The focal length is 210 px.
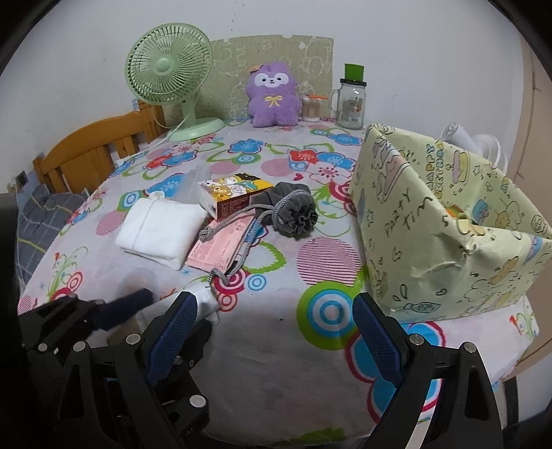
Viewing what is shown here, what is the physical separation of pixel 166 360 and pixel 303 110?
632 mm

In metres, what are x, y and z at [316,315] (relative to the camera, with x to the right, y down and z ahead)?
(0.031, 0.057, 0.146)

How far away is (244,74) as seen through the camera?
1.675ft

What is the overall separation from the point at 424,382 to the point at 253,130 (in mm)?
551

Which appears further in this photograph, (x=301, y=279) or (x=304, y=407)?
(x=301, y=279)

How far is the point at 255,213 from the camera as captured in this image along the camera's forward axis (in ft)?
0.695

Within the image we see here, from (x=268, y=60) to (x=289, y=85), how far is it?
0.456 ft

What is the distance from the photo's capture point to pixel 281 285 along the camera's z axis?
16.6 centimetres

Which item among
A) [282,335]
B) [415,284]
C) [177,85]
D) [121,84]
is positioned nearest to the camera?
[415,284]

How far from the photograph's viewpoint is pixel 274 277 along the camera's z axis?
0.172 meters

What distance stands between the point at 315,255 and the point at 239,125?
1.647 feet

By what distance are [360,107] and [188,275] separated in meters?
0.551

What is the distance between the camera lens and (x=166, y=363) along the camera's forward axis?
69 mm

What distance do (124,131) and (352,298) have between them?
0.846 meters

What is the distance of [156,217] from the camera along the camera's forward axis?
0.191 meters

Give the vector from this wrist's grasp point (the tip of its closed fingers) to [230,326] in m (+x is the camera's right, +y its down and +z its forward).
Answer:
(-0.032, 0.028, 0.012)

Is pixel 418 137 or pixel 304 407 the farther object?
pixel 418 137

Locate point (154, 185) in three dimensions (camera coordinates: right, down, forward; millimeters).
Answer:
(-194, -82, 300)

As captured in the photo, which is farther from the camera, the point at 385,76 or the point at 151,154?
the point at 385,76

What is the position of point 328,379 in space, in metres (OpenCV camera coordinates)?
(0.035, 0.091, 0.111)

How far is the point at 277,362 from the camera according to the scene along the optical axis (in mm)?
122

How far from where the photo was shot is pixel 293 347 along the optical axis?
12.8 centimetres

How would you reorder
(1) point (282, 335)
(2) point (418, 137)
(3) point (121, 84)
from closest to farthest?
1. (1) point (282, 335)
2. (2) point (418, 137)
3. (3) point (121, 84)

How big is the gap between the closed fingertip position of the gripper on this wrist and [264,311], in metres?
0.029

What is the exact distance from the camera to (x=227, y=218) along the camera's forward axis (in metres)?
0.204

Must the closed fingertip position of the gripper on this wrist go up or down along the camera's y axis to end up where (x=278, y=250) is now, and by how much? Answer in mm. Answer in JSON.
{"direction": "up", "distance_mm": 24}

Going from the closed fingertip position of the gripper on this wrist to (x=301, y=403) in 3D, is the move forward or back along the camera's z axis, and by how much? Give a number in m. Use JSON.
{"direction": "back", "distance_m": 0.029}
